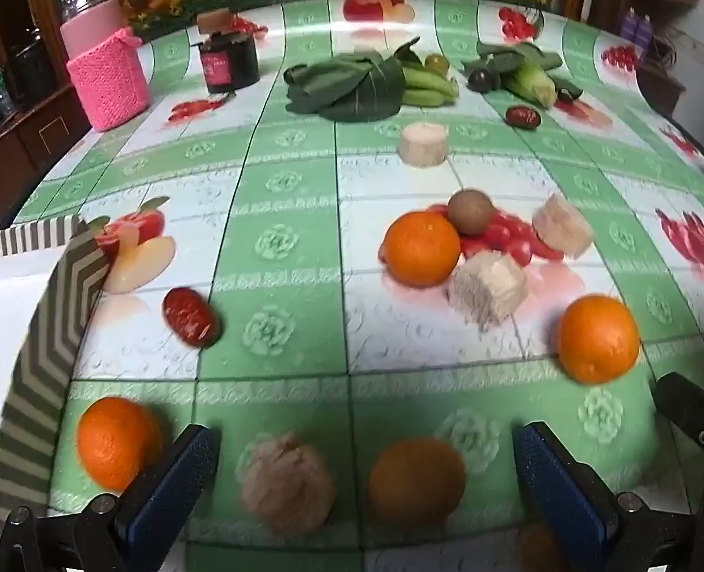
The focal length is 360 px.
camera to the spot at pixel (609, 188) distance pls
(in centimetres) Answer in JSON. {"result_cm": 19.6}
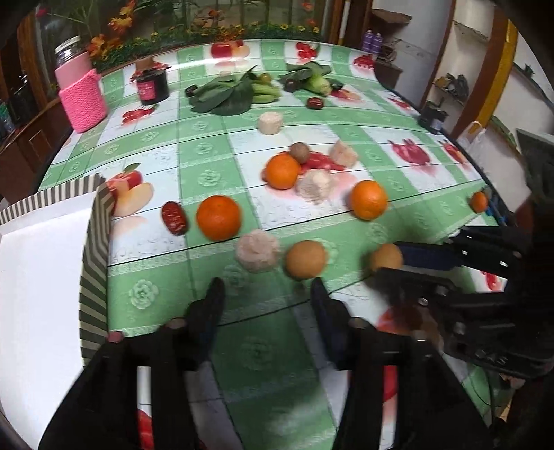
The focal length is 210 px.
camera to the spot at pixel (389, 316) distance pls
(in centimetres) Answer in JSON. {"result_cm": 12.7}
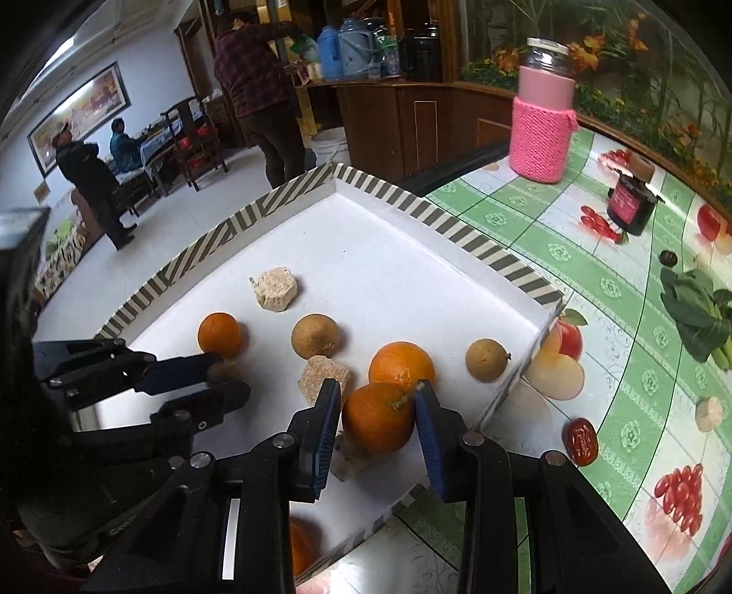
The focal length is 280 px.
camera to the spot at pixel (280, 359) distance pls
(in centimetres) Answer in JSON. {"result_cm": 16.7}
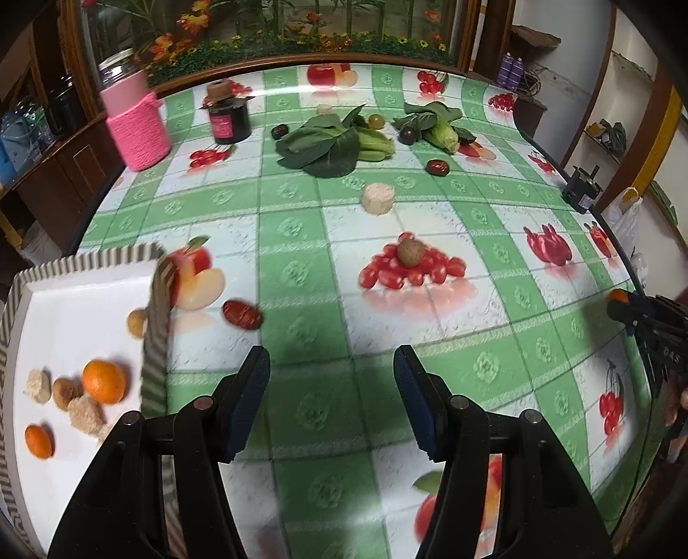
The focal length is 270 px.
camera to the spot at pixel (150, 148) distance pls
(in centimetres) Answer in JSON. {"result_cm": 26.9}
